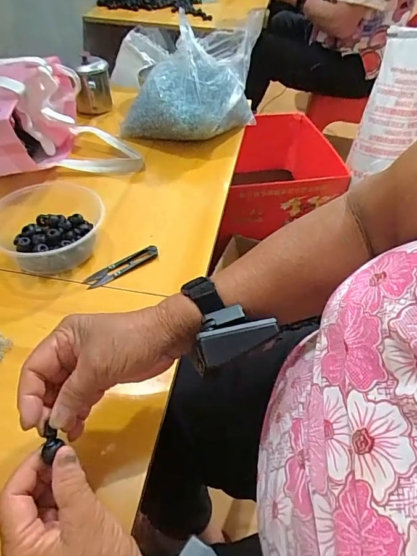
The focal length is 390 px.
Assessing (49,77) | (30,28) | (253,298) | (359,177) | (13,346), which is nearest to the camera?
(253,298)

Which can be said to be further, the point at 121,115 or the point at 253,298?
the point at 121,115

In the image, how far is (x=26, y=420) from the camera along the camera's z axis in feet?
0.923

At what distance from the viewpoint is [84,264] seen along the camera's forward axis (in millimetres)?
504

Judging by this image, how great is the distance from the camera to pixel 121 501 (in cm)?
32.7

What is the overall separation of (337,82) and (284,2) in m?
0.307

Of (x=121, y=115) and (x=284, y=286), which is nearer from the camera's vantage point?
(x=284, y=286)

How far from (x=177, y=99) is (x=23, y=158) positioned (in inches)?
10.82

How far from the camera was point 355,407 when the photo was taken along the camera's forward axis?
0.205m

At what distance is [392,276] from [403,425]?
0.263 ft

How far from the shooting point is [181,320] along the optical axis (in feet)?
1.018

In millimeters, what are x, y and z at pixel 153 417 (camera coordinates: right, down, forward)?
(-53, 134, 373)

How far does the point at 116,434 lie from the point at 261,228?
2.333 ft

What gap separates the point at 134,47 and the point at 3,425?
2.712ft

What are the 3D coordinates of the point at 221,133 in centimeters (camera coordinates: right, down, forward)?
(2.4, -27.4, 73.0)

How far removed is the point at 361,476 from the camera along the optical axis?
19.0cm

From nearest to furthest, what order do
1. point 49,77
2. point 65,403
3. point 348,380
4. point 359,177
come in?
point 348,380, point 65,403, point 49,77, point 359,177

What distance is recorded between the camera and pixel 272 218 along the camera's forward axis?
972 mm

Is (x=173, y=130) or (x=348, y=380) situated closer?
(x=348, y=380)

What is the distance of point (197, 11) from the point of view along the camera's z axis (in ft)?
4.375

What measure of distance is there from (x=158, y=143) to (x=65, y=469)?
1.917 feet

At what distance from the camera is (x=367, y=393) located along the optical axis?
206 millimetres

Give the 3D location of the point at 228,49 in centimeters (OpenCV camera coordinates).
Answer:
(3.5, -40.1, 67.6)
